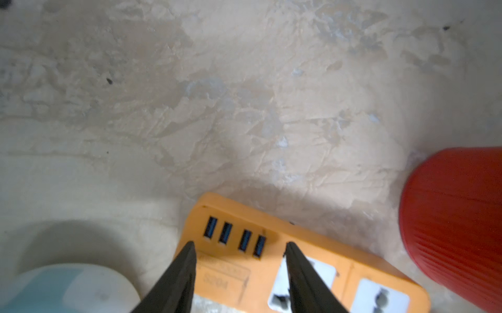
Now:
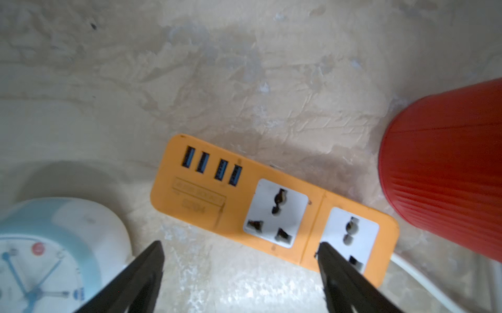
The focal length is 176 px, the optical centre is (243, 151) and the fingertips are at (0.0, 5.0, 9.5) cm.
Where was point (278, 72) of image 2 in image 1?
[297, 126]
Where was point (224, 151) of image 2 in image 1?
[247, 221]
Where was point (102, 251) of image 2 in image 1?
out of view
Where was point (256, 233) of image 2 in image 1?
[281, 309]
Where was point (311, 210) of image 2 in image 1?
[339, 283]
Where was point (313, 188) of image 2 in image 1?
[341, 259]
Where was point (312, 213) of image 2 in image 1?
[340, 286]
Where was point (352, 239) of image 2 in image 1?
[382, 312]
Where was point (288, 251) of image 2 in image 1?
out of view
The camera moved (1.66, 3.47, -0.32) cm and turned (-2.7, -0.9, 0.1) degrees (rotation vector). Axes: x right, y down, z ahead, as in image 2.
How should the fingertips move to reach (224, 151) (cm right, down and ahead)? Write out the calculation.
Match in image 1: (247, 221)
Lens distortion: small
With the camera's turn undone = (247, 221) rotated by (2.7, 0.9, -0.1) degrees = (250, 212)
Shift in y = 212 - 151 = 61 px
Pixels from centre = 212 - 151 = 61 px
Depth = (focal length · move down - pixels from centre · move ahead) / shift = (176 · 3.47 - 61 · (-0.32)) / 61 = (610.72 - (-19.52)) / 61 = 630.24 / 61 = 10.3 cm
Right of the camera = (x - centre x) · depth / focal length = (224 - 243) · 10.3 / 176 = -1.1 cm
Down from the camera = (y - centre y) · depth / focal length = (151 - 151) · 10.3 / 176 = 0.0 cm
From the fingertips = (right, down, depth) - fingertips = (-1.1, 0.0, 10.3) - (0.0, 5.0, 9.5) = (-1.1, -5.0, 0.8) cm
Would closing now pinch that exact spot? no
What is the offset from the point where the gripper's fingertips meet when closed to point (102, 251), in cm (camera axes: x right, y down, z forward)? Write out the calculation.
Match in image 1: out of view, so can't triangulate
Estimated depth ≈ 11.0 cm
Right of the camera ≈ -8.8 cm
Down from the camera ≈ 5.9 cm
From the fingertips = (right, down, depth) - fingertips = (-8.8, 5.9, 11.0) - (0.0, 5.0, 9.5) = (-8.8, 0.9, 1.5) cm
Would closing now pinch that exact spot? no
